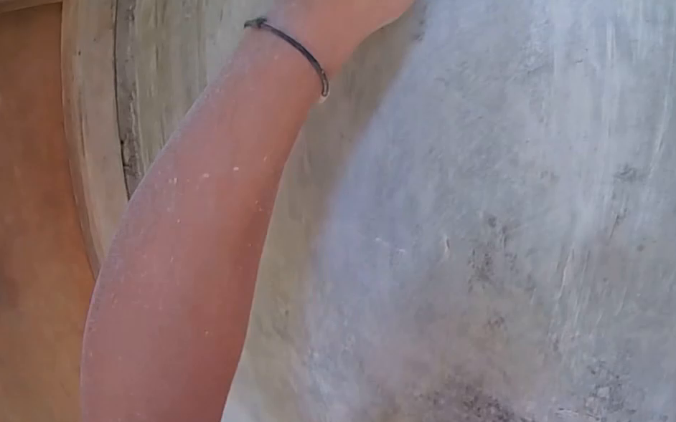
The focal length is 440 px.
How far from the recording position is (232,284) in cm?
17.2

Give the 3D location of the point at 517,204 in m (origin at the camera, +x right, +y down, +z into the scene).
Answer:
(0.093, -0.004, 0.217)

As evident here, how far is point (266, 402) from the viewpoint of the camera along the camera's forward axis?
0.470 metres

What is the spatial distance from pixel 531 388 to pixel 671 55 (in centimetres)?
21.6

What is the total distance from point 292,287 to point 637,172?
0.273 meters

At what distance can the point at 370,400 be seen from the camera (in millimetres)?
352

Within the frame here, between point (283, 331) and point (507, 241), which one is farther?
point (283, 331)

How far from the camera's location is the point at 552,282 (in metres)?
0.216

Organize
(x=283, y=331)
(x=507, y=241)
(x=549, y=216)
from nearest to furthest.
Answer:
(x=549, y=216)
(x=507, y=241)
(x=283, y=331)

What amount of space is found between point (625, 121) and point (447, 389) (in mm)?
220

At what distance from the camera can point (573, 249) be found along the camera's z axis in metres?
0.203

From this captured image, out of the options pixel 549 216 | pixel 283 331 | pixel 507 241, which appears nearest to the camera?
pixel 549 216

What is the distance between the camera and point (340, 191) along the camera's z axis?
0.294 metres

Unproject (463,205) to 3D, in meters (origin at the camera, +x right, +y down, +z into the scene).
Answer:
(0.070, -0.003, 0.240)

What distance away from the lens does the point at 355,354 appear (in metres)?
0.343

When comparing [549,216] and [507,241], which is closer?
[549,216]

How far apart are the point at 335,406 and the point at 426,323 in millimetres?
164

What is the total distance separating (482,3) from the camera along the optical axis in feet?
0.648

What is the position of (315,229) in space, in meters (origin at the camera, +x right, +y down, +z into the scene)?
(-0.016, 0.013, 0.322)

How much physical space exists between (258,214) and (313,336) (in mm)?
215

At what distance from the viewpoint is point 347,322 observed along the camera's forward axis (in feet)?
1.098

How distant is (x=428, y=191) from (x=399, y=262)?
0.182ft
